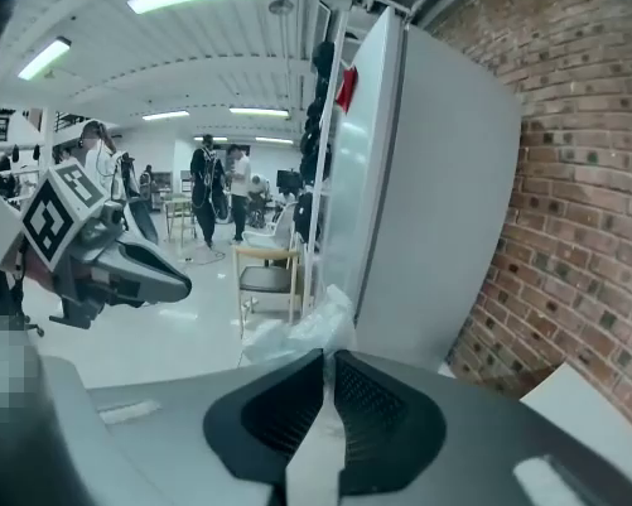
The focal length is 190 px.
Q1. How much further from the camera does the spot at pixel (177, 125) appear to be than the spot at pixel (206, 183), in metres?
A1. 1.24m.

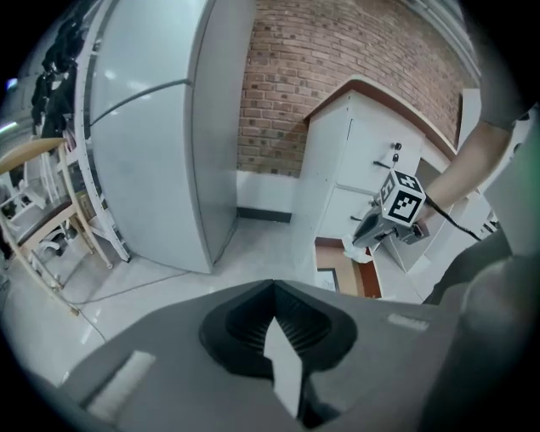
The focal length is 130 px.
Q2. How much further from the camera does the spot at pixel (257, 224) appear to be than the spot at pixel (372, 185), in metres?
A2. 0.62m.

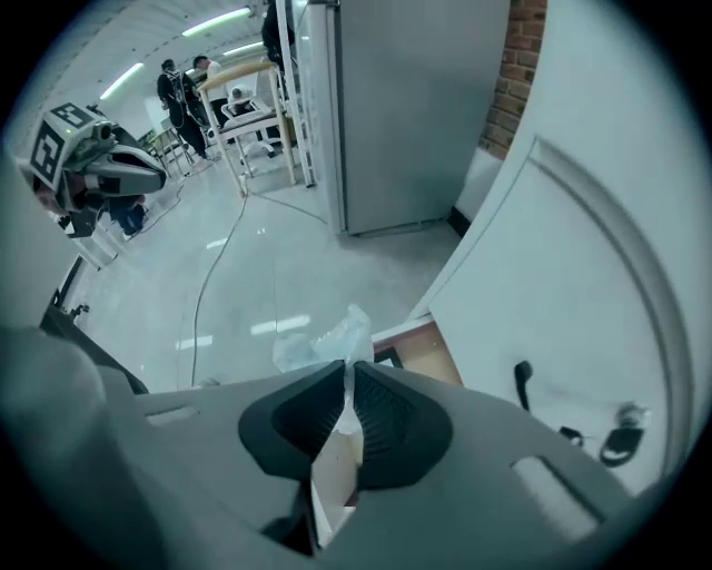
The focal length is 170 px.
Q3. How much further from the camera does the spot at pixel (445, 190) appear to be than the spot at pixel (472, 369), in metres?
A3. 0.43m.

